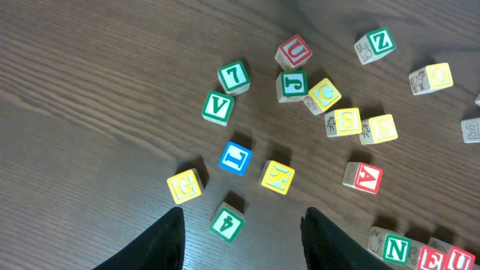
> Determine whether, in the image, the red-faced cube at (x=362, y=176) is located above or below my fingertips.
In the image, the red-faced cube at (x=362, y=176) is above the fingertips.
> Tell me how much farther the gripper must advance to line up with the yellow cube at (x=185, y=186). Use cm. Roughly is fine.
14 cm forward.
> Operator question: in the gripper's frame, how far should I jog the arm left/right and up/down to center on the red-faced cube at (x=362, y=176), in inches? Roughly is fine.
Shift 5 in to the right and 4 in down.
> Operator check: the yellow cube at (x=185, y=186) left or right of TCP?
Should be left.
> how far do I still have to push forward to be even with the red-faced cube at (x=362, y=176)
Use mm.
Around 157 mm forward.
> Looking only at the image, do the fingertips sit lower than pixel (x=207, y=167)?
Yes.
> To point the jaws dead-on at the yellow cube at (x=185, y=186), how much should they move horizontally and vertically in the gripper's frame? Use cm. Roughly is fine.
To center the yellow cube at (x=185, y=186) on the tool axis, the gripper moves 6 cm to the left and 10 cm down.
